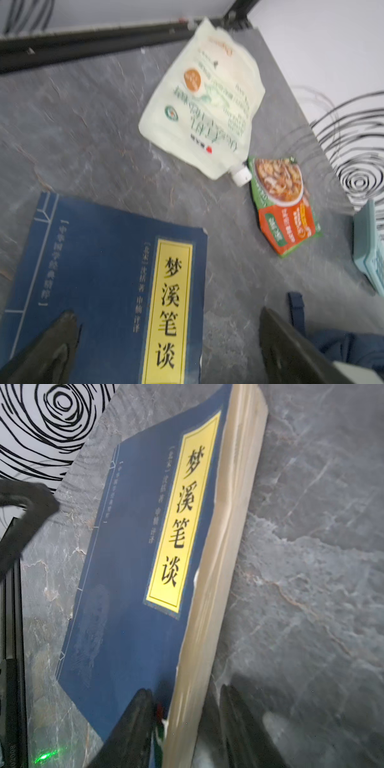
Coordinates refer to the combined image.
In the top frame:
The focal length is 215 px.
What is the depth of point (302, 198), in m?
0.318
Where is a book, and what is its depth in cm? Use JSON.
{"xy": [103, 266], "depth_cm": 15.2}
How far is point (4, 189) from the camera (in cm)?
13.9
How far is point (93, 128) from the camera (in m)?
0.183
